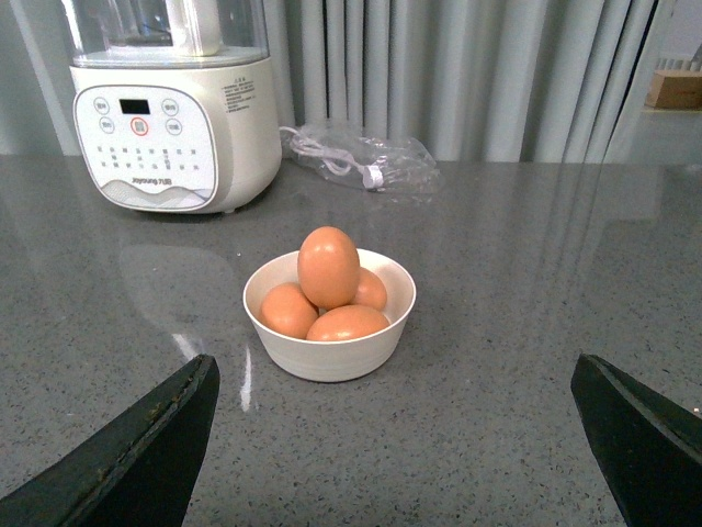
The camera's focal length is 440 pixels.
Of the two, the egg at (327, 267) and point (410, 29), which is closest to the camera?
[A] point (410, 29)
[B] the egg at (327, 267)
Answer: B
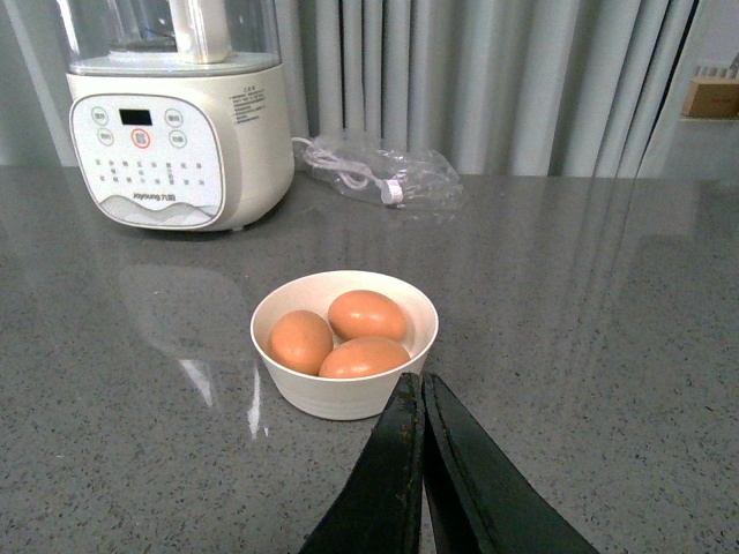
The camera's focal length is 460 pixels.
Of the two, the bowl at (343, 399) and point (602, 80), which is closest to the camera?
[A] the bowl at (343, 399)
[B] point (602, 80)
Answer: A
